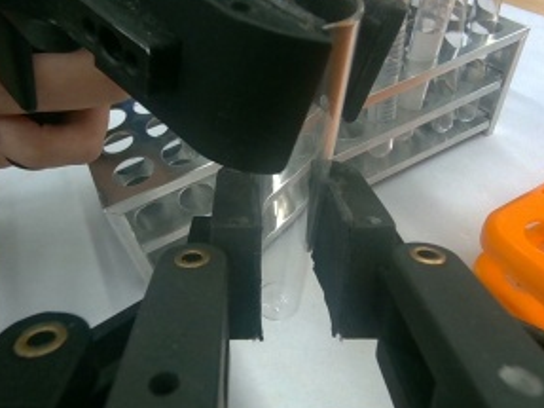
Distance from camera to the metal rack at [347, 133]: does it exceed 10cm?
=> Yes.
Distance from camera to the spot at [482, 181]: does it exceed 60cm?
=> No.
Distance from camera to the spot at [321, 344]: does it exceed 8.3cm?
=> Yes.
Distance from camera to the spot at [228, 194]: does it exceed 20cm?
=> No.
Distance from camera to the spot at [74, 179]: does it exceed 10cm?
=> Yes.
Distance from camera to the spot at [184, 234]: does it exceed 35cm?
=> No.
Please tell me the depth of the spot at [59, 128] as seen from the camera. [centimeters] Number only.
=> 14
